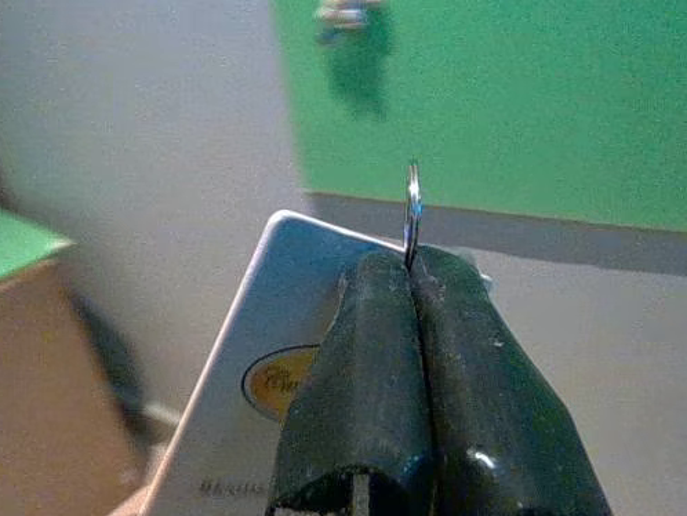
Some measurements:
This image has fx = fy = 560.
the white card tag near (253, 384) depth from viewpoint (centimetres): 11.3
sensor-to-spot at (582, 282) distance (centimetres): 51.5
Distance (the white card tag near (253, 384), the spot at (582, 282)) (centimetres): 46.9
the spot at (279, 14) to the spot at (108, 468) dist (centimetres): 81.9
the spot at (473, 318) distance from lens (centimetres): 7.1
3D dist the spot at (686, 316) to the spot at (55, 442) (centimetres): 88.6
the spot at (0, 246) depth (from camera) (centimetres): 85.2
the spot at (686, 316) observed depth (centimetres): 48.3
